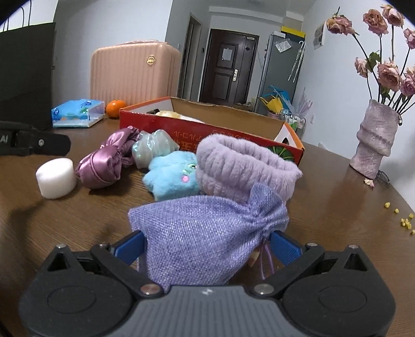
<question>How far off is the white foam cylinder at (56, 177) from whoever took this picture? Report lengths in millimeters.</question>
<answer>The white foam cylinder at (56, 177) is at a depth of 183 mm.</answer>
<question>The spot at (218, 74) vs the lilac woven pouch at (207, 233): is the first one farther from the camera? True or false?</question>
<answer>true</answer>
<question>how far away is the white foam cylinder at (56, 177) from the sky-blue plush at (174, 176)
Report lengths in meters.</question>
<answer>The distance from the sky-blue plush at (174, 176) to the white foam cylinder at (56, 177) is 0.152 m.</answer>
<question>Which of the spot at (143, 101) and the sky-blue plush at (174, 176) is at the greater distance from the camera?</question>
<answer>Of the pair the spot at (143, 101) and the sky-blue plush at (174, 176), the one farther out is the spot at (143, 101).</answer>
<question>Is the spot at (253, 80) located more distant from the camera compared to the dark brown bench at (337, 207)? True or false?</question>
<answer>true</answer>
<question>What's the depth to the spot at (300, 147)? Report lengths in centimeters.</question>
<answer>The spot at (300, 147) has a depth from the camera of 27.5 cm.</answer>
